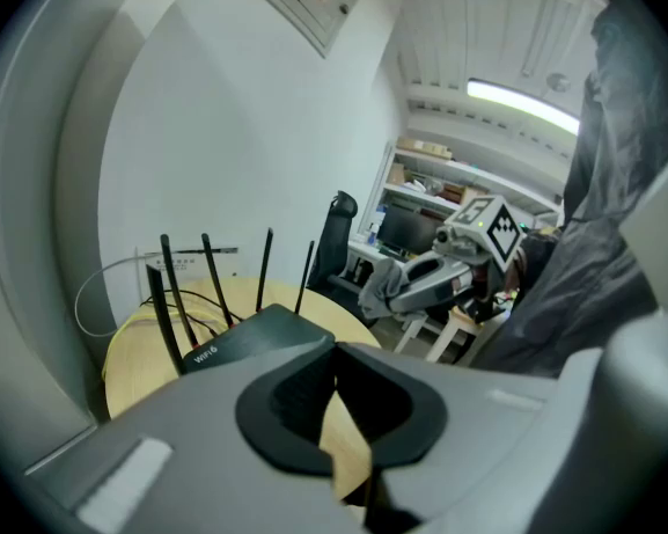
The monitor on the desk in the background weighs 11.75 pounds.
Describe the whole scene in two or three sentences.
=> A black Wi-Fi router with several upright antennas sits on a round wooden table against a white wall, with cables behind it. Beyond it are a black office chair, a desk with a monitor, cluttered white shelves and a robotic device with a black-and-white marker cube on it. Part of a grey gripper fills the foreground, and dark fabric hangs on the right.
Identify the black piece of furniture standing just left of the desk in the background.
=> An office chair
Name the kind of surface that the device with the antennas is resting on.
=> A round, light wooden table
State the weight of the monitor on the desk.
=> The monitor weighs 11.75 pounds.
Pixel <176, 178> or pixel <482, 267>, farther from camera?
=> pixel <176, 178>
